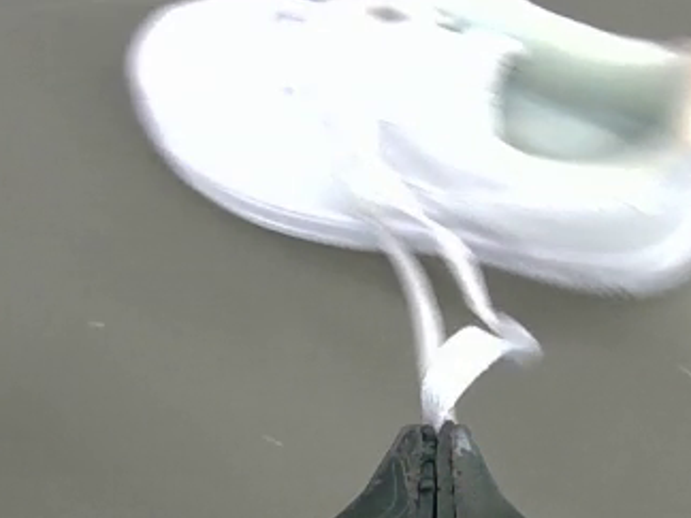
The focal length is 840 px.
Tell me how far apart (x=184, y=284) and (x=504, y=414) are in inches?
6.71

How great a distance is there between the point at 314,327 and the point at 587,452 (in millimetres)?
139

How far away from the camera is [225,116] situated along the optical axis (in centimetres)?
38.8

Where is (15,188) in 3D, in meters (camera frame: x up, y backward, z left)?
(0.036, -0.467, 0.174)

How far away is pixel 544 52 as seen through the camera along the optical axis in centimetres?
31.2

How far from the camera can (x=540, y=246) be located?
13.37 inches

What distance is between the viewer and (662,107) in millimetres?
311

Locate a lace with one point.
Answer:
(461,359)

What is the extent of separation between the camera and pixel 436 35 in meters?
0.316

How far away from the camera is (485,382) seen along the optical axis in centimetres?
36.8

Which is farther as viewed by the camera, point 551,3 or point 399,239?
point 551,3

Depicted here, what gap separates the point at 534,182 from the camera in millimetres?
301

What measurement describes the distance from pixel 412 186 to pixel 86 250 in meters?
0.191

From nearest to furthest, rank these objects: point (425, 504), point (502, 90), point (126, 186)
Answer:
point (425, 504), point (502, 90), point (126, 186)

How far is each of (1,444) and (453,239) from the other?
241mm

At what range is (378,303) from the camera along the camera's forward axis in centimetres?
39.3

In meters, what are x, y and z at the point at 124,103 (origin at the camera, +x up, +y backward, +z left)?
(0.082, -0.470, 0.117)

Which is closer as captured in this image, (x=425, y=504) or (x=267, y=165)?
(x=425, y=504)
